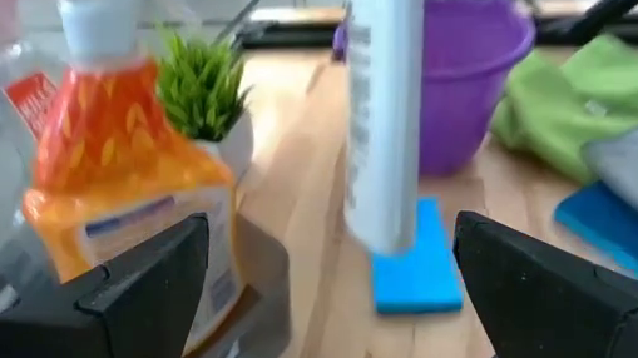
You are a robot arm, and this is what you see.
You're looking through the wrist camera. How would you move to aim straight at the blue sponge at (414, 277) in mm? Number only. Count right and down as positive.
[+77, +133]
distance left right from fingers to the orange spray bottle at (124, 178) in mm? Number only. Positive means right.
-99
Say the depth of the small green potted plant at (199, 93). Give it in mm. Number only.
357
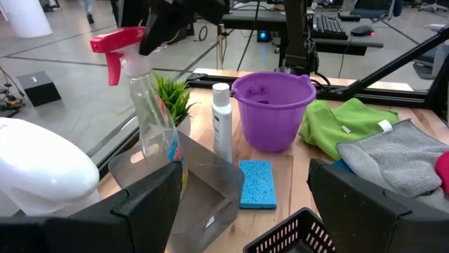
distance left right from fingers to the white-capped bottle at (222, 108) in mm? Number only. Count right as positive.
-18
Say the depth of the white-capped bottle at (222, 108). Give it in mm. Number only.
357
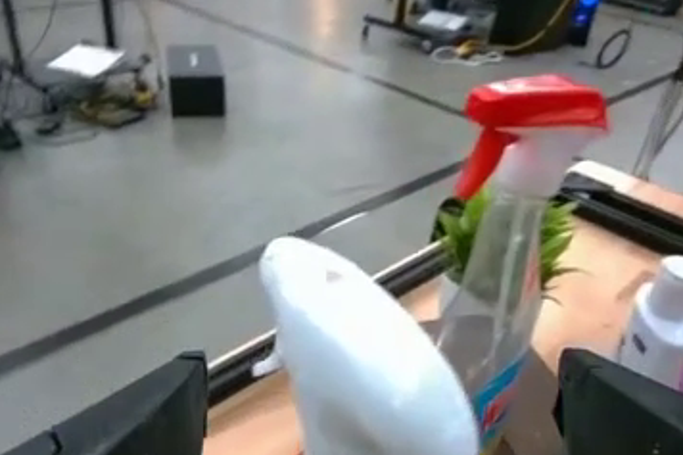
distance left right from fingers to the small green potted plant at (559, 233) in mm? Number only. Count right as positive.
+162
Say the depth of the small green potted plant at (559, 233). Give it in mm. Number only.
472
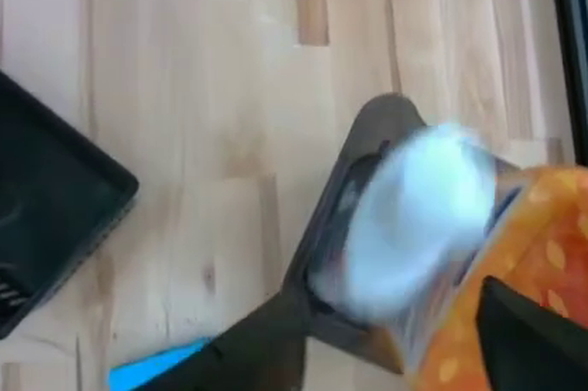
distance left right from fingers to the black basket at (21, 195) in mm? Number only. Use signs: + is right.
-225
Say the depth of the black basket at (21, 195). Give it in mm. Number only.
293
